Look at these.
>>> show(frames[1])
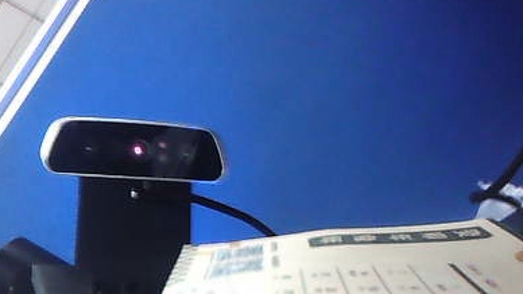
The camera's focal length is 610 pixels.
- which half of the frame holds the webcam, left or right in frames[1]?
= left
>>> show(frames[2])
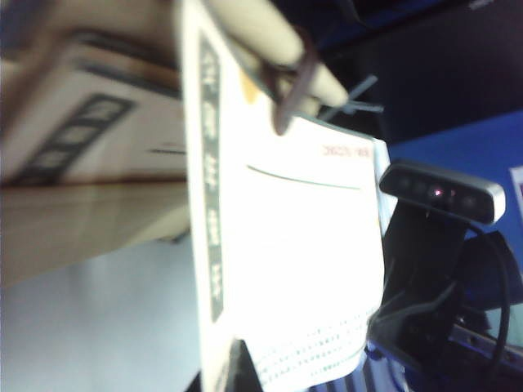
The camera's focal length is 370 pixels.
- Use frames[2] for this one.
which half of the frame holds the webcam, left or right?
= right
